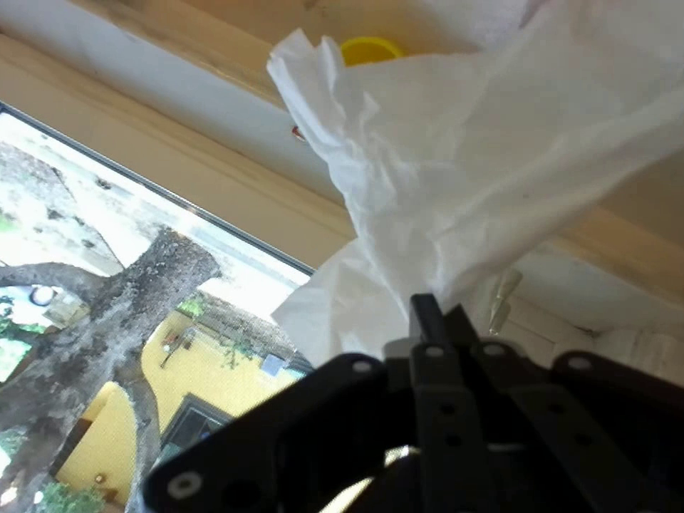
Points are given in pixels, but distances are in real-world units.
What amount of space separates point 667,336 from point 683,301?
0.121 feet

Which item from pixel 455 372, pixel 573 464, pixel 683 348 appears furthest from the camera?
pixel 683 348

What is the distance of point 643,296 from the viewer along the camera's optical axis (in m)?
0.350

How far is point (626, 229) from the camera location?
0.398 meters

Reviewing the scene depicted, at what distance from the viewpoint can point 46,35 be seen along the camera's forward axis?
41.8 cm

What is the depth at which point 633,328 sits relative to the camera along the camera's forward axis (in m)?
0.380

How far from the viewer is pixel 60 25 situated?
0.397 metres

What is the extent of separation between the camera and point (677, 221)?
380 mm

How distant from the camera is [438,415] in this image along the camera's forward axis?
3.73 inches

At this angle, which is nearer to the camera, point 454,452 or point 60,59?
point 454,452

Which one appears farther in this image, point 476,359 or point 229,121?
point 229,121

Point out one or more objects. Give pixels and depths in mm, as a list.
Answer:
- cup [370, 49]: 359 mm

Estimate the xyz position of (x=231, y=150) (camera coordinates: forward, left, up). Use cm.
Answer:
(43.3, 9.1, 8.7)

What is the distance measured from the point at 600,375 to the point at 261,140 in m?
0.334

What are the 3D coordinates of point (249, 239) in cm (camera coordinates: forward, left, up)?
(42.1, 7.5, 1.3)

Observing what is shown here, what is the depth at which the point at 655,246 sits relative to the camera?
1.295 ft

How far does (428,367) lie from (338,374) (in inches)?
0.80

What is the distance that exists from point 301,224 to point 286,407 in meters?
0.322
